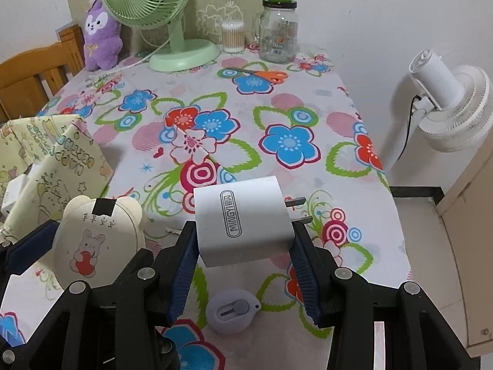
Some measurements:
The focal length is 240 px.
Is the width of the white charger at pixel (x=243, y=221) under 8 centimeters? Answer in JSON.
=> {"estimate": true}
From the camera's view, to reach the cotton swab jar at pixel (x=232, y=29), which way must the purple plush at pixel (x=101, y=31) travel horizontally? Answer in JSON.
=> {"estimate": "right"}
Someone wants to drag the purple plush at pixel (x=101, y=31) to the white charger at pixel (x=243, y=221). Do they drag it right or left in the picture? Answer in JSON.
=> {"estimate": "right"}
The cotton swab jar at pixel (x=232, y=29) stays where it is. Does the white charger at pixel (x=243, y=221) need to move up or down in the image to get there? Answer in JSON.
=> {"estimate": "up"}
